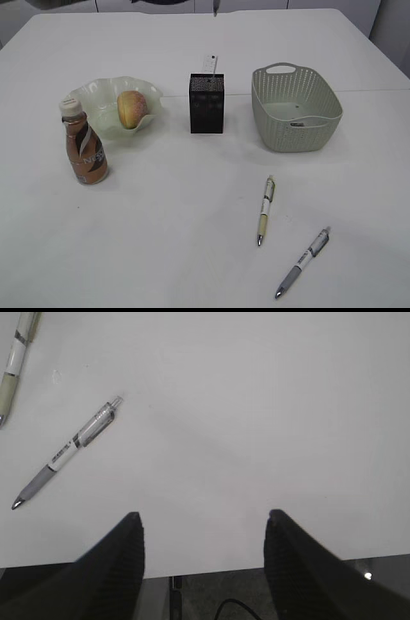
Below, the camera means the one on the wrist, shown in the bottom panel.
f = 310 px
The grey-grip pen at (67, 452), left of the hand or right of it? Left.
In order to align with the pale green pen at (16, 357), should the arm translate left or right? Left.
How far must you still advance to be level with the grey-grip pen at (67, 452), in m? 0.185 m.
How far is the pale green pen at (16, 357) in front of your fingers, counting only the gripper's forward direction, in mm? 213 mm.
